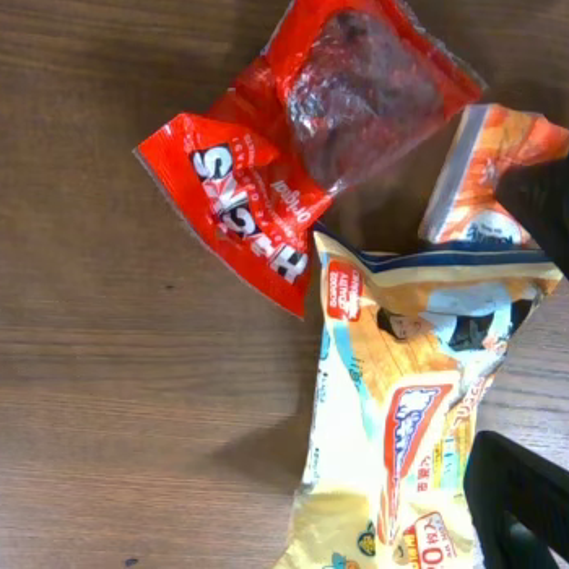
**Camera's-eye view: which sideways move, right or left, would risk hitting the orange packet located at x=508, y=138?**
right

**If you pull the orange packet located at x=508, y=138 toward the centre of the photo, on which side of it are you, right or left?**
left

